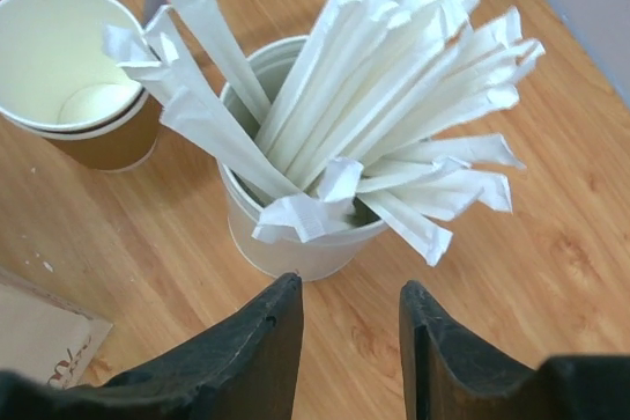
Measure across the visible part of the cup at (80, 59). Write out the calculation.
Actual size ≈ 8.9 cm
Opposite edges: (37, 134), (116, 0)
Size in the image = √((116 - 37)² + (134 - 0)²) = 156 px
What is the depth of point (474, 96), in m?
0.200
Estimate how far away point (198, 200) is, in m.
0.368
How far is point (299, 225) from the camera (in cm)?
15.7
